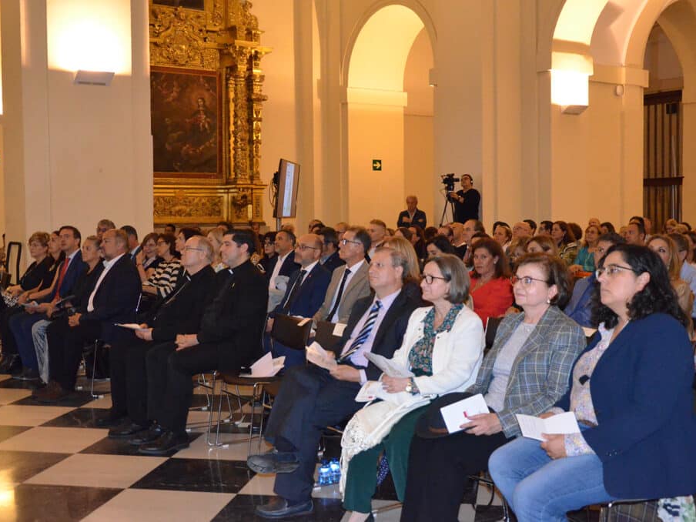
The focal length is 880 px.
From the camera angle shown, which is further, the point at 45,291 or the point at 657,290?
the point at 45,291

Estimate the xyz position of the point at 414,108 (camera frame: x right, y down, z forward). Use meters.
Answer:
(1.55, -3.56, 20.40)

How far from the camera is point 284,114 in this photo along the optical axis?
622 inches

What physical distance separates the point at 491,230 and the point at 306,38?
5.52 meters

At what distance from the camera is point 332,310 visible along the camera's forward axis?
6141mm

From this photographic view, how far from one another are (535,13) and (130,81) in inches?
234

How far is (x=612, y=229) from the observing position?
10.0 metres

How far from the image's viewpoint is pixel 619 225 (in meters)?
13.9

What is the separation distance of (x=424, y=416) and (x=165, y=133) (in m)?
11.9

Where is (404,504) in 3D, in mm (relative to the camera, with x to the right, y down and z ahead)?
(243, 1045, 3761)

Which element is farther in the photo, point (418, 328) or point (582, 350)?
point (418, 328)

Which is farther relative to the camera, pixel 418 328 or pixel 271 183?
pixel 271 183

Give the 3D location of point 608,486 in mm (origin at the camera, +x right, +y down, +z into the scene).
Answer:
(927, 801, 3115)

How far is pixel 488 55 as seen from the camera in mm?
12499

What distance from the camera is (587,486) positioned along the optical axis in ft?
10.4

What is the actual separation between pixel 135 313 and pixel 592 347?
4319 millimetres

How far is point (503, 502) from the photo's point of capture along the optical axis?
404cm

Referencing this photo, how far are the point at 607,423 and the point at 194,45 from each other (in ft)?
43.3

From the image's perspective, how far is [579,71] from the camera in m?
12.9

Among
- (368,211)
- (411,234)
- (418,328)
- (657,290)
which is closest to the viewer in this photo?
(657,290)

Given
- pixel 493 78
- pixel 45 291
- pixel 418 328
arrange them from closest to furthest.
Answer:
pixel 418 328, pixel 45 291, pixel 493 78

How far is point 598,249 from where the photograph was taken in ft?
21.2

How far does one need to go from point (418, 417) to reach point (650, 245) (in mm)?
2395
